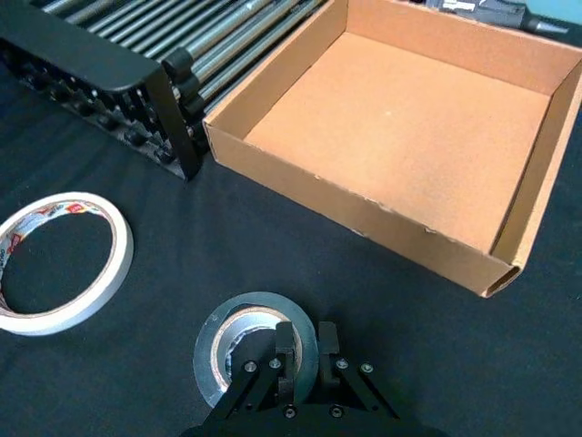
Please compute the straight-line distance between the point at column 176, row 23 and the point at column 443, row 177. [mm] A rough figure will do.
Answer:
roughly 288mm
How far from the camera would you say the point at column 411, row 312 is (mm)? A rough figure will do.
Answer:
roughly 198mm
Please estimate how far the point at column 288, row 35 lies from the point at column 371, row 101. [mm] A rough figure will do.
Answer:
roughly 86mm
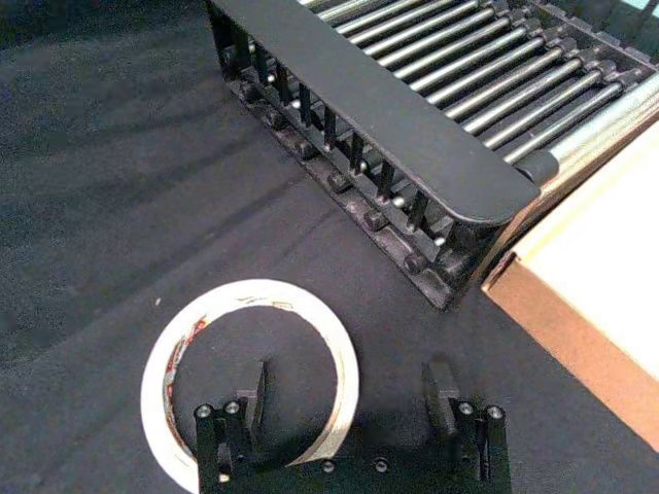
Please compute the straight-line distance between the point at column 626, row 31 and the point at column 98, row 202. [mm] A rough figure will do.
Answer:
roughly 363mm
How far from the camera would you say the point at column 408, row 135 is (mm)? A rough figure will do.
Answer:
roughly 140mm
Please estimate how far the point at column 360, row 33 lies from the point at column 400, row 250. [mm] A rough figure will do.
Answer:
roughly 184mm
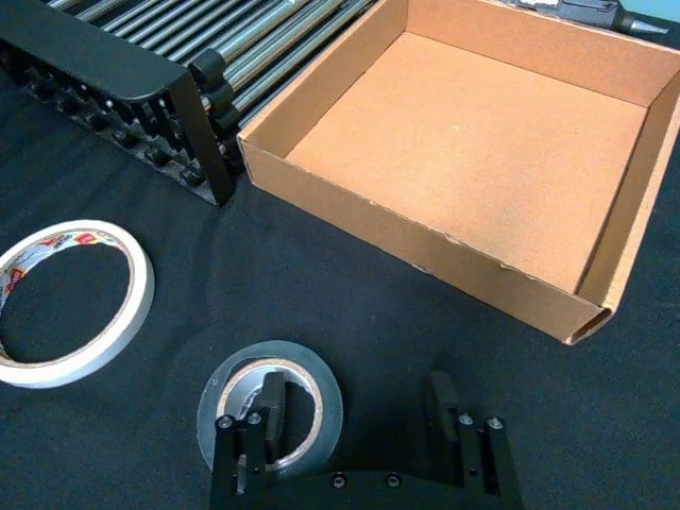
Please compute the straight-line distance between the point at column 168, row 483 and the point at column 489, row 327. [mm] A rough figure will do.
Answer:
roughly 161mm
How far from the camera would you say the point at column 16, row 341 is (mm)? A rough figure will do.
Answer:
roughly 215mm
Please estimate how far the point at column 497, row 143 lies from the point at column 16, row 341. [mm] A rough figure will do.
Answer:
roughly 299mm
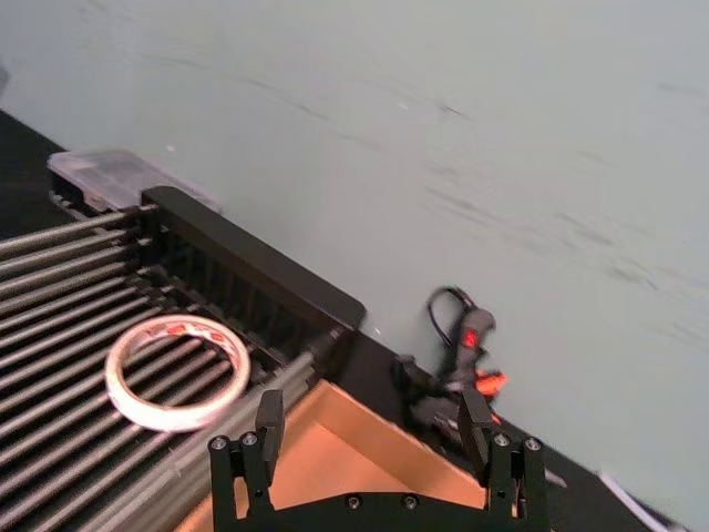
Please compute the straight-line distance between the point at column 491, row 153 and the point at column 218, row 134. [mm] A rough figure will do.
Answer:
roughly 270mm
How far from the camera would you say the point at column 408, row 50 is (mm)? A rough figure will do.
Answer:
roughly 315mm
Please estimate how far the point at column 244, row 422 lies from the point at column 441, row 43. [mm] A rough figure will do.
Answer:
roughly 276mm
